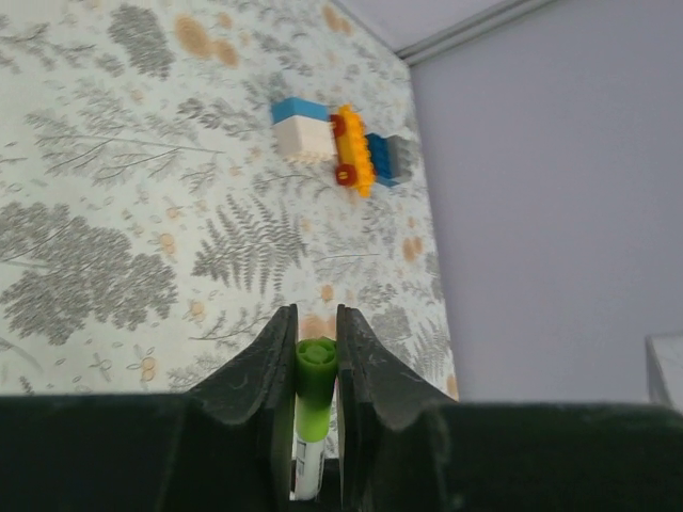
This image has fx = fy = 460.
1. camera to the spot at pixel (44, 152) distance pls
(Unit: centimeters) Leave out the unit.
29.2
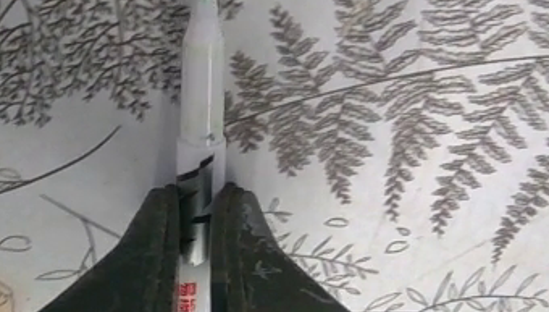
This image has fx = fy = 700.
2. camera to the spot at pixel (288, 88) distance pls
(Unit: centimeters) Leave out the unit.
14.4
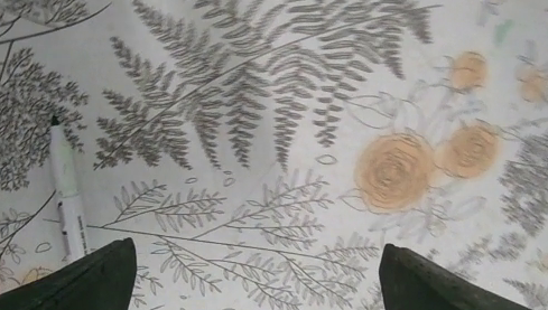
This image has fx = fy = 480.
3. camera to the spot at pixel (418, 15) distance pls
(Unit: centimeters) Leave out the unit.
21.8
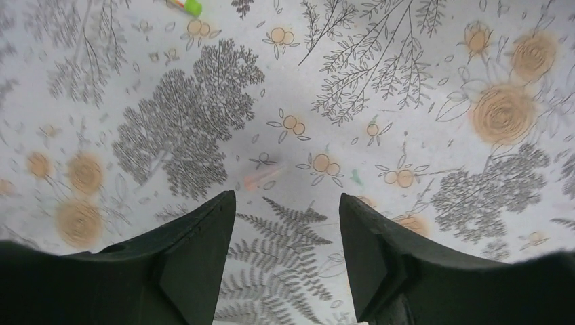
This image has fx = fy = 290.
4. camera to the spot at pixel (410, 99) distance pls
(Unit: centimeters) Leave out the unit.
20.1
